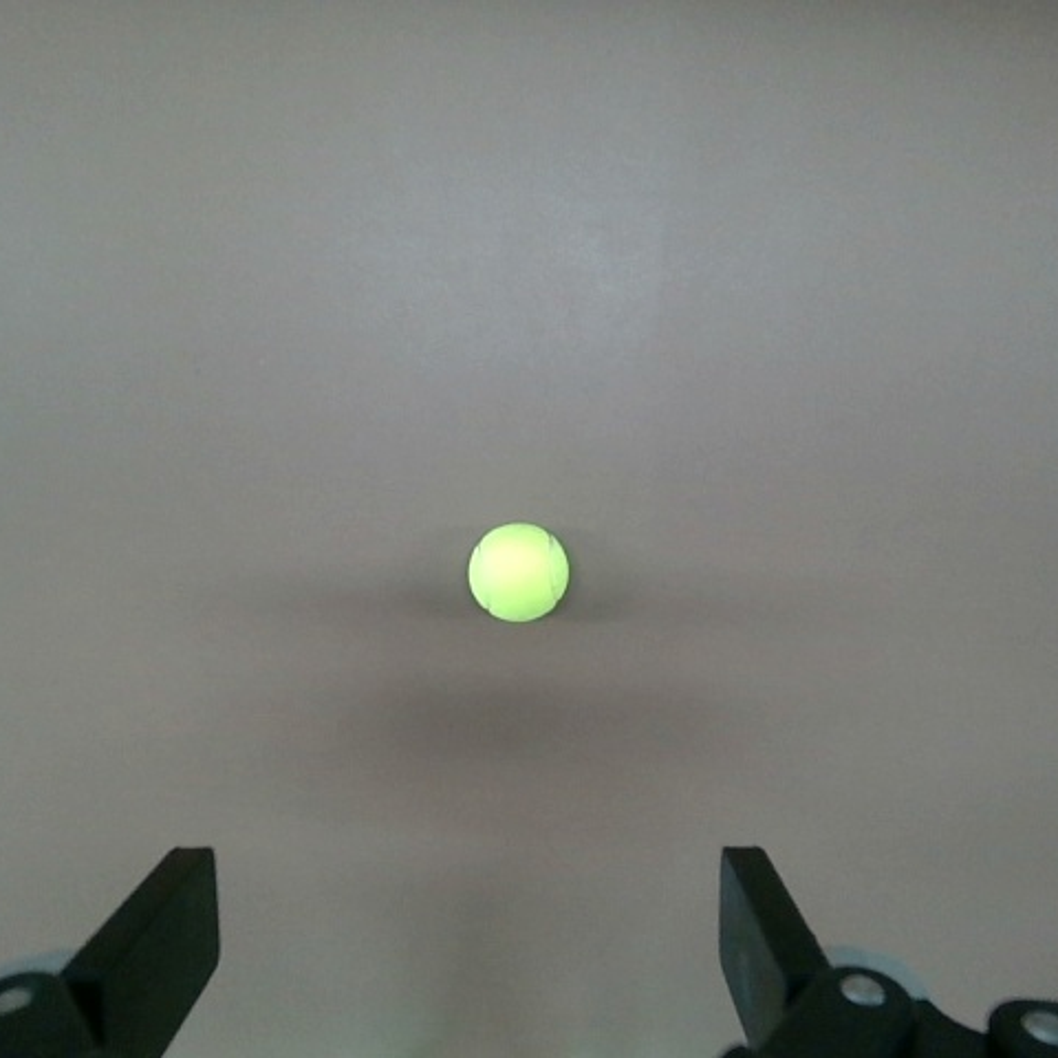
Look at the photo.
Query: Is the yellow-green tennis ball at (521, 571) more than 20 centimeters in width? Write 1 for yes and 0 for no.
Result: 0
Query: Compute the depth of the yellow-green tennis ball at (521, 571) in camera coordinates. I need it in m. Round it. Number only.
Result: 0.55
